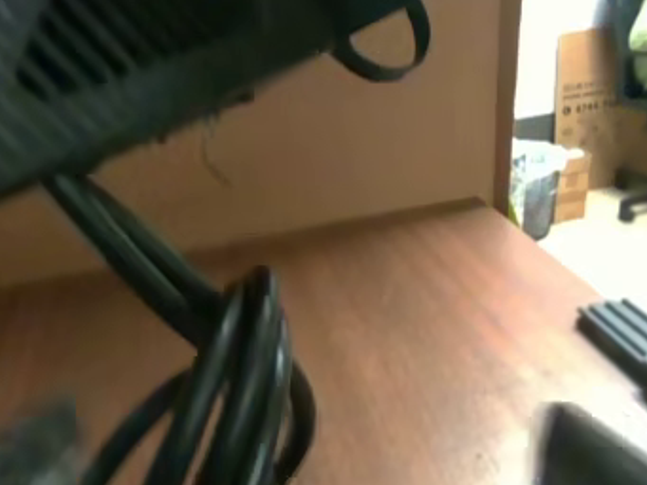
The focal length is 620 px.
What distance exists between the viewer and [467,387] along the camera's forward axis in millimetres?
611

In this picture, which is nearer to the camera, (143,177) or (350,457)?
(350,457)

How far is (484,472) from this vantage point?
0.520m

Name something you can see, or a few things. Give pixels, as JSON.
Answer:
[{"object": "cables", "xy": [243, 402]}]

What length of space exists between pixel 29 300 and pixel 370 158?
1.735ft

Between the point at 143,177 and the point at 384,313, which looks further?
the point at 143,177

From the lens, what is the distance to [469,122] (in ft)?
3.123

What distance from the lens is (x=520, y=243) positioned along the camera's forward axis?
0.855 meters

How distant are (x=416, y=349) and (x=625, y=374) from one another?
0.206 m

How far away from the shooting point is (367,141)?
0.926 metres

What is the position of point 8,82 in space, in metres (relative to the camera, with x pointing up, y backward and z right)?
(0.025, -0.092, -0.048)

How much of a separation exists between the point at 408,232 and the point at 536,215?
6.374 feet

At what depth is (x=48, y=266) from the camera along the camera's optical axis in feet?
2.960

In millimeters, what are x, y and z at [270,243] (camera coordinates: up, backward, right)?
(0, -927, -79)

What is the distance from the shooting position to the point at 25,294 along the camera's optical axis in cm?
86.6

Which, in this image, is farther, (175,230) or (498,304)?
(175,230)

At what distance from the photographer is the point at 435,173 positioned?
97.2cm

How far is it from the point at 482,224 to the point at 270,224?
319 mm
